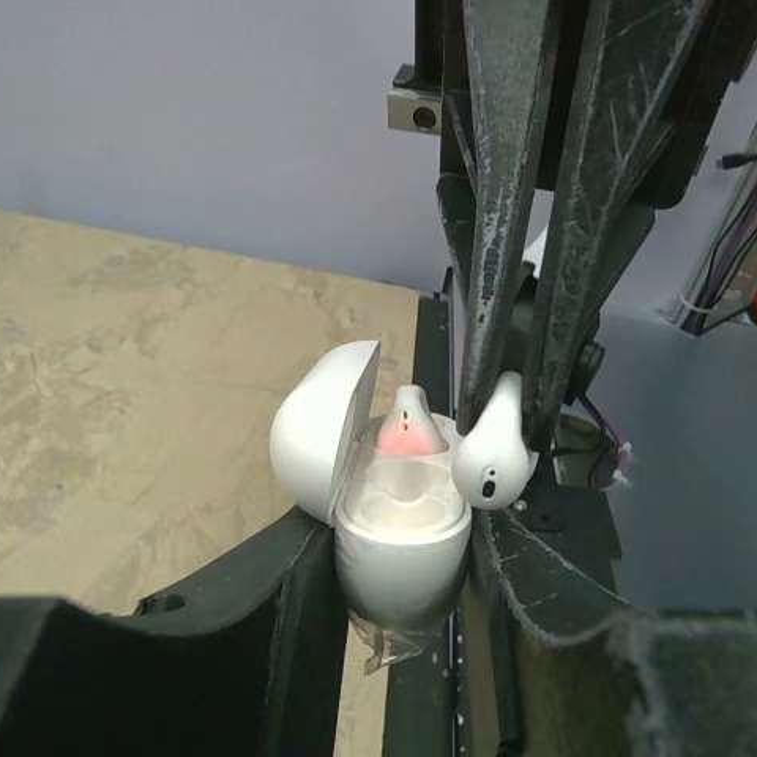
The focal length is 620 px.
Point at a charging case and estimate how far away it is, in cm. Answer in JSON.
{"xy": [398, 516], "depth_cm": 10.1}
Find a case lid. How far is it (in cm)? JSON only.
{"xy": [322, 418], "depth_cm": 10.3}
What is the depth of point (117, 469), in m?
0.421
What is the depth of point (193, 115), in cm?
64.3
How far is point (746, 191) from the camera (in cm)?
65.5
